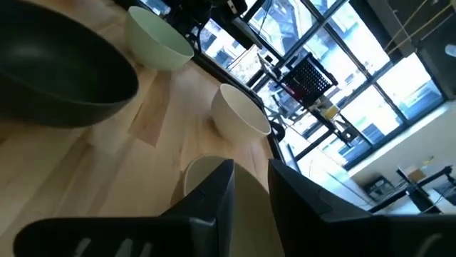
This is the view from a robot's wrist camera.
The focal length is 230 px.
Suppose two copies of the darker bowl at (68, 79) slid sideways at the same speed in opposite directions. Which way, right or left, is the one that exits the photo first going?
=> left
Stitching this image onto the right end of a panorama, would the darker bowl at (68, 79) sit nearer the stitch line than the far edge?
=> yes
